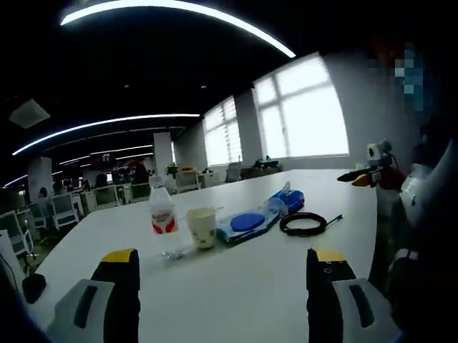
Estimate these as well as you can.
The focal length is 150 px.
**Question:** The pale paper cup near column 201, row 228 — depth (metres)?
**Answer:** I'd say 0.306 m.

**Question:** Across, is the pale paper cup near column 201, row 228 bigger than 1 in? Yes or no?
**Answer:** Yes.

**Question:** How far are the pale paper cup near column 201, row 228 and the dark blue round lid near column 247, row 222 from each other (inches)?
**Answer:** Approximately 5.9 in.

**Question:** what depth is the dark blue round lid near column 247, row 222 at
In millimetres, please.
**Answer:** I'd estimate 403 mm.

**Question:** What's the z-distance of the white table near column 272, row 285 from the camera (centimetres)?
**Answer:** About 18.4 cm from the camera.

